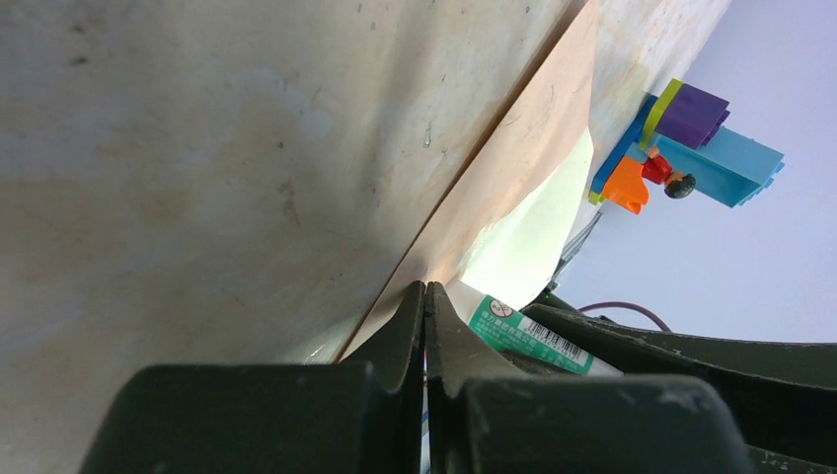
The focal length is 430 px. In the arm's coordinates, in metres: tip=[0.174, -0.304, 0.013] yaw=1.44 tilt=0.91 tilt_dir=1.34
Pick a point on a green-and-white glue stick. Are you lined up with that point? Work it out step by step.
Green-and-white glue stick: at (506, 330)
Where the gripper would land if lowered straight down: (417, 286)
Offset right in the image ≈ 0.017 m
Offset up in the image ≈ -0.025 m
Image right, in the arm's axes = (cos(yaw), sin(yaw)) = (cos(1.44), sin(1.44)) = (0.130, 0.991)
Image up, in the arm's axes = (-sin(yaw), cos(yaw)) = (-0.991, 0.130)
Move = offset right × image right + offset up × image up = 0.017 × (0.130, 0.991) + (-0.025) × (-0.991, 0.130) = (0.027, 0.014) m
Goal = tip + move = (0.174, -0.304) + (0.027, 0.014) = (0.201, -0.290) m
Length of the move = √(0.027² + 0.014²) = 0.030 m
Lined up (within 0.02 m)? 0.030 ≥ 0.02, so no
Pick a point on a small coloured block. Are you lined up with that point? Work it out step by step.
Small coloured block: at (693, 116)
Where the gripper would land if lowered straight down: (417, 286)
Offset right in the image ≈ 0.301 m
Offset up in the image ≈ -0.090 m, ignoring height (the point only appears above the landing spot because of the viewpoint)
Image right, in the arm's axes = (cos(yaw), sin(yaw)) = (cos(1.44), sin(1.44)) = (0.130, 0.991)
Image up, in the arm's axes = (-sin(yaw), cos(yaw)) = (-0.991, 0.130)
Move = offset right × image right + offset up × image up = 0.301 × (0.130, 0.991) + (-0.090) × (-0.991, 0.130) = (0.128, 0.287) m
Goal = tip + move = (0.174, -0.304) + (0.128, 0.287) = (0.302, -0.017) m
Length of the move = √(0.128² + 0.287²) = 0.314 m
Lined up (within 0.02 m)? 0.314 ≥ 0.02, so no
